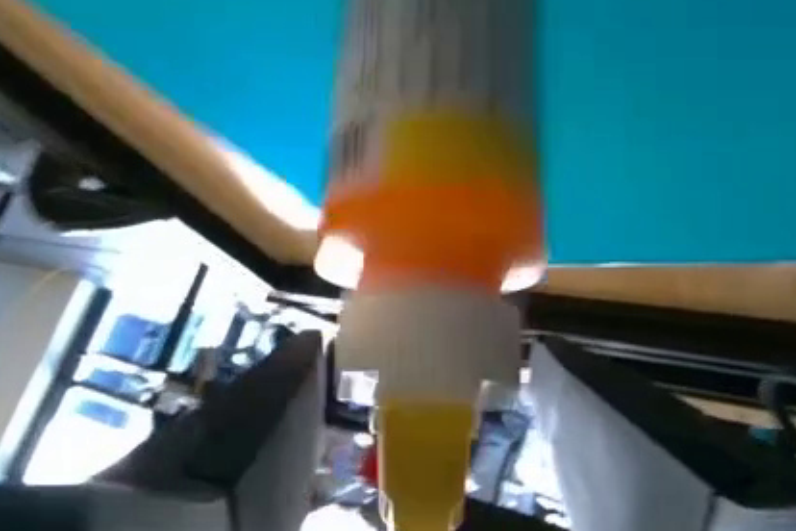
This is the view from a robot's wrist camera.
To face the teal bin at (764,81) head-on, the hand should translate 8 cm to the right and 4 cm up.
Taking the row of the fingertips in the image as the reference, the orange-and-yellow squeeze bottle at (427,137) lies above it.
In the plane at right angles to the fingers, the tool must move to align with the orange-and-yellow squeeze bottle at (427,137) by 0 cm to the left and 4 cm up.
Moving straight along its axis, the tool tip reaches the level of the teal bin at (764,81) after 5 cm.
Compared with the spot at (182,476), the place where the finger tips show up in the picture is higher.
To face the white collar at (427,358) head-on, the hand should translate 0 cm to the left and 1 cm up.
